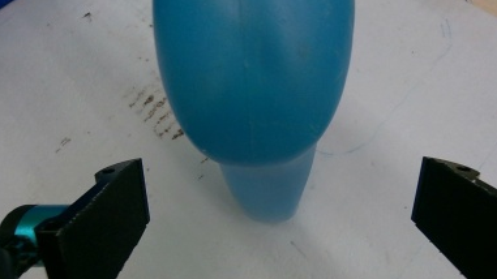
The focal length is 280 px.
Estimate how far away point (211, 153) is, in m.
0.069
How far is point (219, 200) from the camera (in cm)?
21.1
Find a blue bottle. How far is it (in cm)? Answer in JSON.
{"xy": [253, 50], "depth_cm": 5.6}
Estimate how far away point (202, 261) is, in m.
0.197
